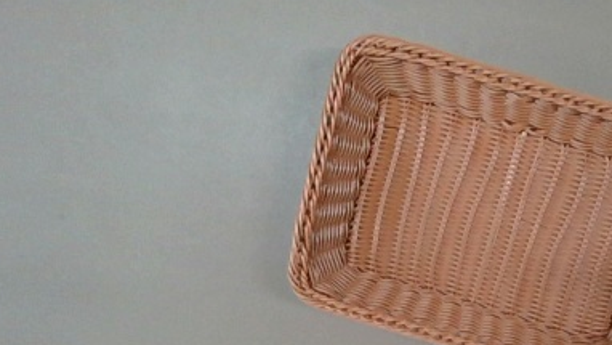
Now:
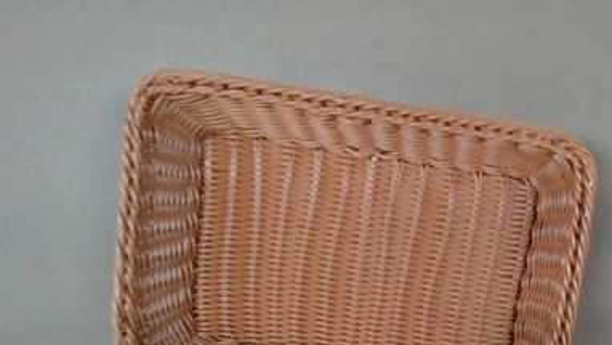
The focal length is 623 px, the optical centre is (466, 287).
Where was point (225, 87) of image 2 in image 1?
[420, 55]
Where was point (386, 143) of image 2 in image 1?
[539, 121]
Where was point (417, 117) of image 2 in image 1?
[576, 102]
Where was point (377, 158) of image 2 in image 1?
[526, 133]
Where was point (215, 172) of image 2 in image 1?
[386, 127]
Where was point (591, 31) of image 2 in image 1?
out of view
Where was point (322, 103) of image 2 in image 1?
[499, 79]
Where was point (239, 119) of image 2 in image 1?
[418, 85]
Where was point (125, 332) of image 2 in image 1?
[300, 250]
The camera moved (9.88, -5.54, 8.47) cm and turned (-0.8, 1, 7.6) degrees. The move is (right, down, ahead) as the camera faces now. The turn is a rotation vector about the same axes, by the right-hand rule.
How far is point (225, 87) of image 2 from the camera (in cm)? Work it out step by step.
In image 1: (420, 55)
Lens distortion: small
Corrected for the turn = (420, 55) rotated by (0.8, -1, -7.6) degrees = (378, 54)
Parallax in x = 378 - 225 = 153 px
Pixels from centre = 378 - 466 = -88 px
Depth = (focal length * move right - pixels from centre * move ahead) / parallax = (623 * 9.88 - (-88) * 8.47) / 153 = (6155.24 - (-745.36)) / 153 = 6900.6 / 153 = 45.1 cm
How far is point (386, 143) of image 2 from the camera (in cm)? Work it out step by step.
In image 1: (539, 121)
Lens distortion: small
Corrected for the turn = (539, 121) rotated by (0.8, -1, -7.6) degrees = (505, 104)
Parallax in x = 505 - 386 = 119 px
Pixels from centre = 505 - 466 = 39 px
Depth = (focal length * move right - pixels from centre * move ahead) / parallax = (623 * 9.88 - 39 * 8.47) / 119 = (6155.24 - 330.33) / 119 = 5824.91 / 119 = 48.9 cm
